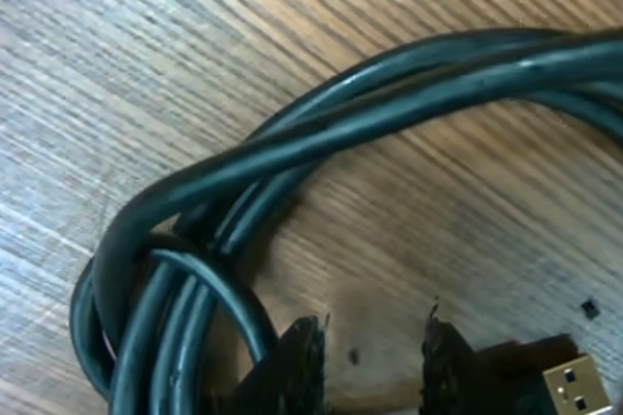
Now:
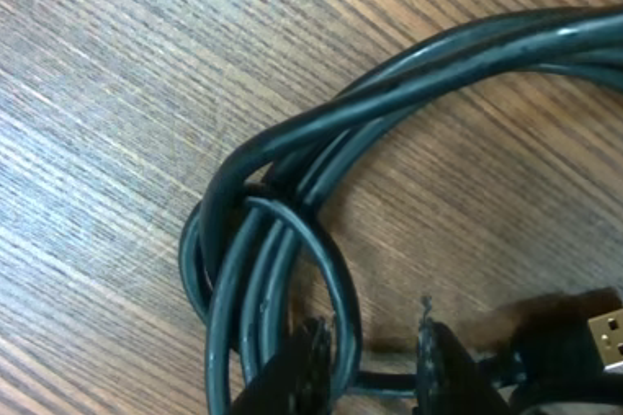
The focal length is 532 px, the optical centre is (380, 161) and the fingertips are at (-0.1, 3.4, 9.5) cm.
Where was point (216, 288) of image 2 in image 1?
[120, 358]
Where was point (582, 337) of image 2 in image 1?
[538, 391]
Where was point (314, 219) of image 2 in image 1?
[232, 273]
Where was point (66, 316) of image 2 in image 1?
out of view
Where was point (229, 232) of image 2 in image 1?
[132, 292]
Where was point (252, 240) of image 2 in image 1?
[162, 301]
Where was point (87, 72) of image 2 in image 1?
out of view
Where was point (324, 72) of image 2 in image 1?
[227, 103]
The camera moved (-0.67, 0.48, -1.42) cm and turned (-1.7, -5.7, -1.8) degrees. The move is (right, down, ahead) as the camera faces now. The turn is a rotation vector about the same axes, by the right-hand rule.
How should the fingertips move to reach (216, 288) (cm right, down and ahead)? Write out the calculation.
Match in image 1: (120, 358)
Lens distortion: small
Corrected for the turn = (120, 358) rotated by (1.7, 5.7, 1.8) degrees = (180, 325)
Disparity in y = 325 - 288 = 37 px
Pixels from centre = 325 - 161 = 164 px
Depth = (focal length * move down - pixels from centre * move ahead) / disparity = (532 * 0.48 - 164 * (-1.42)) / 37 = (255.36 - (-232.88)) / 37 = 488.24 / 37 = 13.2 cm
Right of the camera = (x - centre x) * depth / focal length = (216 - 380) * 13.2 / 532 = -4.1 cm
Down from the camera = (y - centre y) * depth / focal length = (288 - 161) * 13.2 / 532 = 3.2 cm
From the fingertips = (right, down, depth) - fingertips = (-4.1, 3.2, 13.2) - (-0.1, 3.4, 9.5) = (-4.0, -0.2, 3.7) cm
Between the fingers? no
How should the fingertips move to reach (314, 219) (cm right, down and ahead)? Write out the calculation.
Match in image 1: (232, 273)
Lens distortion: small
Corrected for the turn = (232, 273) rotated by (1.7, 5.7, 1.8) degrees = (285, 251)
Disparity in y = 251 - 219 = 32 px
Pixels from centre = 251 - 161 = 90 px
Depth = (focal length * move down - pixels from centre * move ahead) / disparity = (532 * 0.48 - 90 * (-1.42)) / 32 = (255.36 - (-127.8)) / 32 = 383.16 / 32 = 12.0 cm
Right of the camera = (x - centre x) * depth / focal length = (314 - 380) * 12.0 / 532 = -1.5 cm
Down from the camera = (y - centre y) * depth / focal length = (219 - 161) * 12.0 / 532 = 1.3 cm
From the fingertips = (right, down, depth) - fingertips = (-1.5, 1.3, 12.0) - (-0.1, 3.4, 9.5) = (-1.4, -2.1, 2.5) cm
Between the fingers? no
